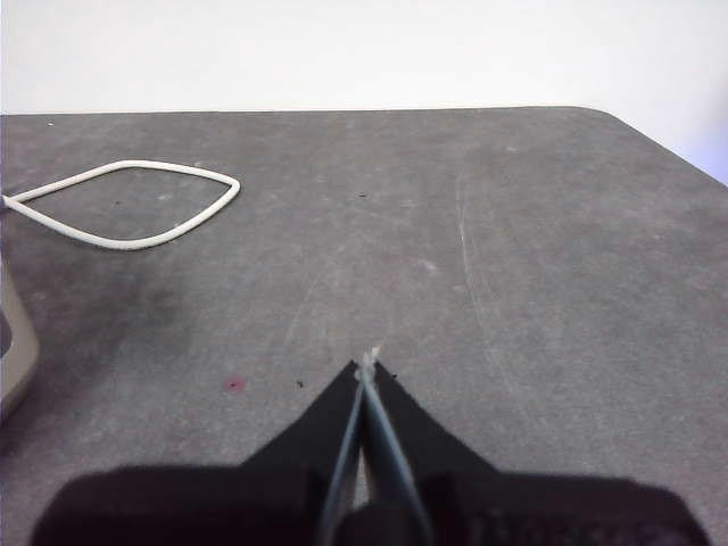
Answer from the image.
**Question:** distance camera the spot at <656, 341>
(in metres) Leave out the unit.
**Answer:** 0.326

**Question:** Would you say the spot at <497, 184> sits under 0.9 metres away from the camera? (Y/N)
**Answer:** Y

